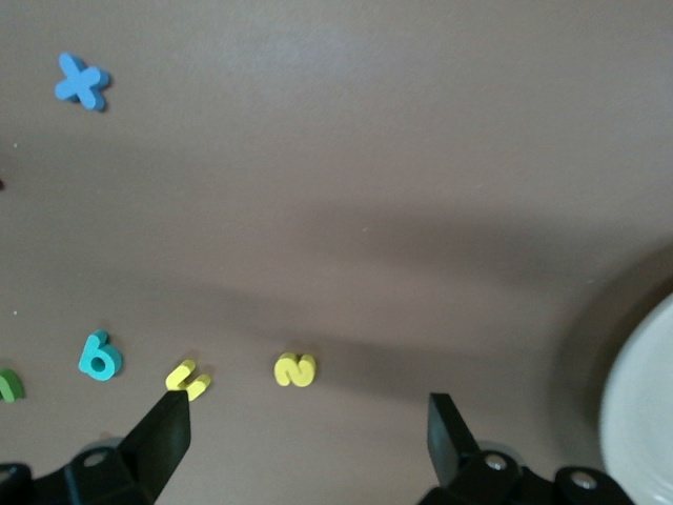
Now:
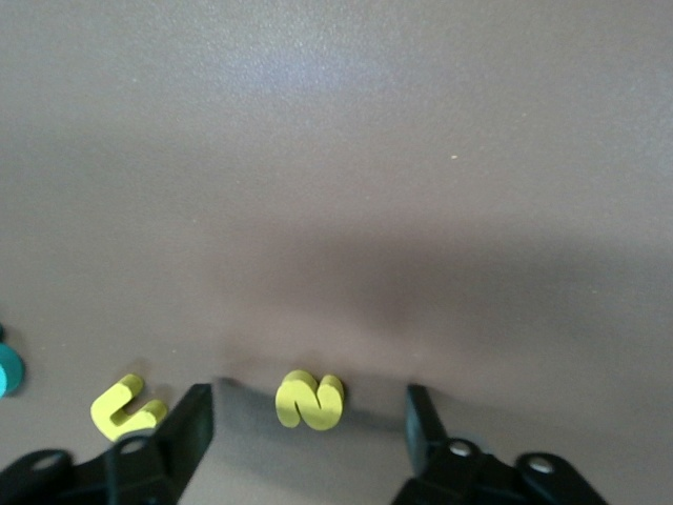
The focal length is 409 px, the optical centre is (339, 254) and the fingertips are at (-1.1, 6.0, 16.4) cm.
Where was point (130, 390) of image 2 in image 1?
[189, 369]
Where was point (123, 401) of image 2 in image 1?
[185, 375]
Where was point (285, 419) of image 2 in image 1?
[281, 381]
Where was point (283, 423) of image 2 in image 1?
[281, 384]
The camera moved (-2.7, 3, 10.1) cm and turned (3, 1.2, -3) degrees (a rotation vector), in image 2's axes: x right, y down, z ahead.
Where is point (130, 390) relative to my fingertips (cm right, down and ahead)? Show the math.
In image 1: (189, 369)
Lens distortion: small
Without the rotation = (189, 369) rotated by (-3, -1.2, 3) degrees = (170, 385)
Parallax in x = 170 - 130 = 40 px
Pixels from centre = 170 - 339 = -169 px
Depth = (focal length × move right - pixels from centre × move ahead) / parallax = (409 × (-2.7) - (-169) × 10.1) / 40 = (-1104.3 - (-1706.9)) / 40 = 602.6 / 40 = 15.1 cm
Right of the camera = (x - centre x) × depth / focal length = (130 - 339) × 15.1 / 409 = -7.7 cm
Down from the camera = (y - centre y) × depth / focal length = (390 - 254) × 15.1 / 409 = 5.0 cm
Offset = (right, down, depth) - fingertips = (-7.7, 5.0, 15.1) - (-1.1, 6.0, 16.4) = (-6.6, -1.0, -1.3) cm
Between the fingers? no
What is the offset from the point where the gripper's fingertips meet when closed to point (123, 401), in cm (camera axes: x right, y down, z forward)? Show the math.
In image 1: (185, 375)
Lens distortion: small
Without the rotation = (185, 375) rotated by (-3, -1.2, 3) degrees = (166, 391)
Parallax in x = 166 - 123 = 43 px
Pixels from centre = 166 - 339 = -173 px
Depth = (focal length × move right - pixels from centre × move ahead) / parallax = (409 × (-2.7) - (-173) × 10.1) / 43 = (-1104.3 - (-1747.3)) / 43 = 643 / 43 = 15.0 cm
Right of the camera = (x - centre x) × depth / focal length = (123 - 339) × 15.0 / 409 = -7.9 cm
Down from the camera = (y - centre y) × depth / focal length = (401 - 254) × 15.0 / 409 = 5.4 cm
Offset = (right, down, depth) - fingertips = (-7.9, 5.4, 15.0) - (-1.1, 6.0, 16.4) = (-6.8, -0.6, -1.4) cm
Between the fingers? no
